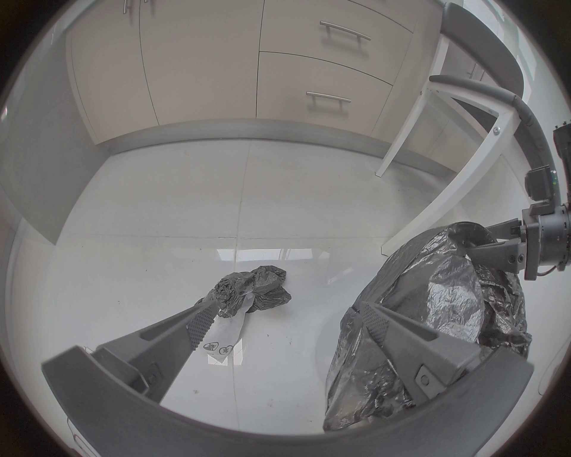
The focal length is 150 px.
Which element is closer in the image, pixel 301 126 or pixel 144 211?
pixel 144 211

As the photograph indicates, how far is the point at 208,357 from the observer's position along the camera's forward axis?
0.206 meters

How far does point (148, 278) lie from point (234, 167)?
1.320 feet

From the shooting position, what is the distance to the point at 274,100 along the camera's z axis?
0.411 metres

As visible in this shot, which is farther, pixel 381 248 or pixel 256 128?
pixel 256 128

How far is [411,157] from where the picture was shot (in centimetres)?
63.6

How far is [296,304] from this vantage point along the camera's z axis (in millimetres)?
284

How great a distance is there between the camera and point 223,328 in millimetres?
189

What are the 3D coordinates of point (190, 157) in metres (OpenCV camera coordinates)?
(-0.353, -0.266, 0.481)

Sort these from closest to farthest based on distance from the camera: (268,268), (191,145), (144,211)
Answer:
1. (268,268)
2. (144,211)
3. (191,145)

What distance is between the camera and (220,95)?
0.371m

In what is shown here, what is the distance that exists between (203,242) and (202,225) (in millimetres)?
48

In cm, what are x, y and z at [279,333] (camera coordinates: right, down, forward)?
(-1.2, 19.4, 25.0)

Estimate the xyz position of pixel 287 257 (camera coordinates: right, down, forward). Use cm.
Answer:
(0.3, 6.1, 33.4)

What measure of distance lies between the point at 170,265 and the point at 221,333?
20.0 cm

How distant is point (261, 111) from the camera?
1.449 feet

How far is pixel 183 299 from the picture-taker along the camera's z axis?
254 mm

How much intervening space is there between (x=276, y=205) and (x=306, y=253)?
15.4 centimetres

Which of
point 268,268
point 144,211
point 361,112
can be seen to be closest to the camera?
point 268,268

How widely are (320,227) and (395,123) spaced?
559 millimetres

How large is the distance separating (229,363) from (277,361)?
0.087 meters

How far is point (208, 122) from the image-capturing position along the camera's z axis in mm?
471

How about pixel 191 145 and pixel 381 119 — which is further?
pixel 191 145
